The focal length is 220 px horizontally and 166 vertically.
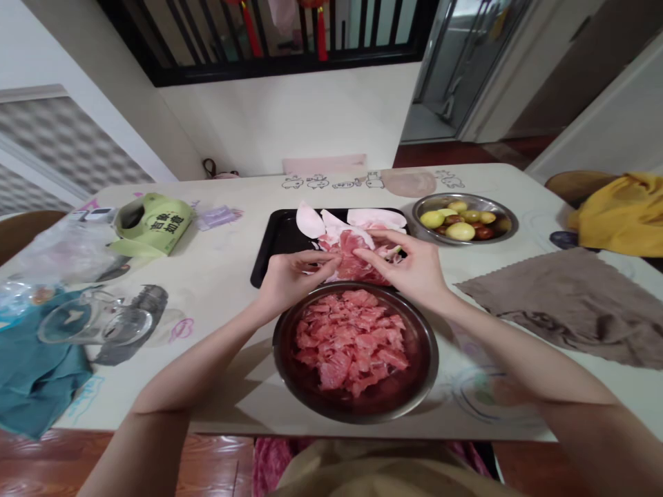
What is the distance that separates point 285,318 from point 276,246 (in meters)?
0.23

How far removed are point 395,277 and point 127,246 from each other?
56.4 centimetres

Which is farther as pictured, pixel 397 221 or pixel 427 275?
pixel 397 221

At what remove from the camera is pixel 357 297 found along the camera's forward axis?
1.172 ft

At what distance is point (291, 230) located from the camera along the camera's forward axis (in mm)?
531

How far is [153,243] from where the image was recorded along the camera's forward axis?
0.46 m

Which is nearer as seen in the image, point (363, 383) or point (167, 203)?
point (363, 383)

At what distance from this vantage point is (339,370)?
0.29m

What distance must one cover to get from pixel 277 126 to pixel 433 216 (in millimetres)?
930

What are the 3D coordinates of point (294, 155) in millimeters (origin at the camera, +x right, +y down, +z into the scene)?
(-195, -639, 1105)

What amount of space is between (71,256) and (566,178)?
1.25 meters

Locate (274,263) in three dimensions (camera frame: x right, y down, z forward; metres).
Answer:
(-0.070, 0.025, 0.259)

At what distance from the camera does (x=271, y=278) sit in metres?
0.26

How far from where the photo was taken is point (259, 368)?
33.5cm

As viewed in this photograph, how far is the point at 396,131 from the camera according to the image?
1.02m

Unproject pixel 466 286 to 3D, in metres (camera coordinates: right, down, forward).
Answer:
(0.251, 0.095, 0.430)

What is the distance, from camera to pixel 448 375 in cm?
33.4

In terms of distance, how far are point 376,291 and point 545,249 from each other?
0.41 metres

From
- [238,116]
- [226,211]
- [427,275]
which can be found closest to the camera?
[427,275]

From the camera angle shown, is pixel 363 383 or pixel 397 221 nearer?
pixel 363 383

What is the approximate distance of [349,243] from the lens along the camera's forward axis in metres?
0.27

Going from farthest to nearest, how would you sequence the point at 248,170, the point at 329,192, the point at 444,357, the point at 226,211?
the point at 248,170
the point at 329,192
the point at 226,211
the point at 444,357

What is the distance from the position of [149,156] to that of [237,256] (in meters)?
0.72
